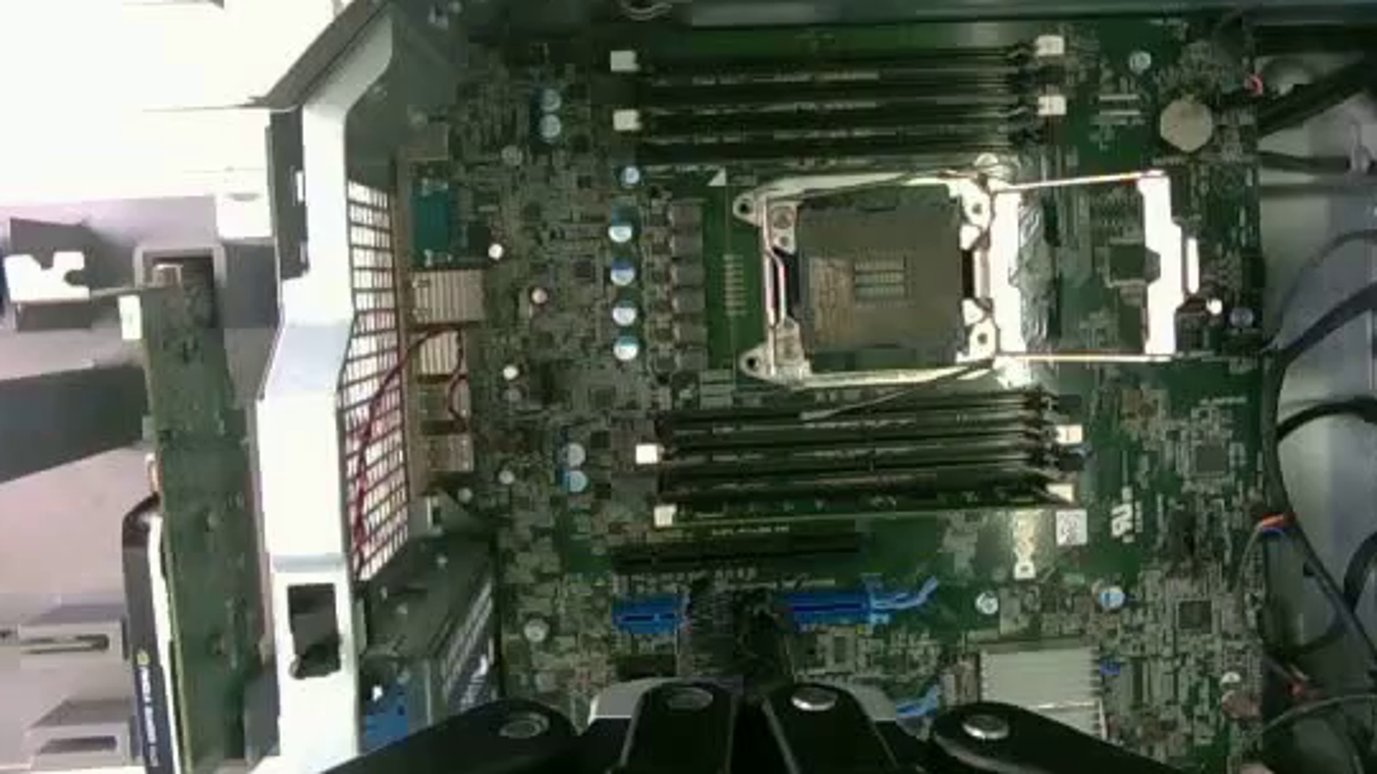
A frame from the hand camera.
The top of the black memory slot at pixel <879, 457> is 1.6 centimeters above the tabletop.
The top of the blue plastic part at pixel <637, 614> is 1.5 centimeters above the tabletop.
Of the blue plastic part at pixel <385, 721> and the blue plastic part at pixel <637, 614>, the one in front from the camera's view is the blue plastic part at pixel <385, 721>.
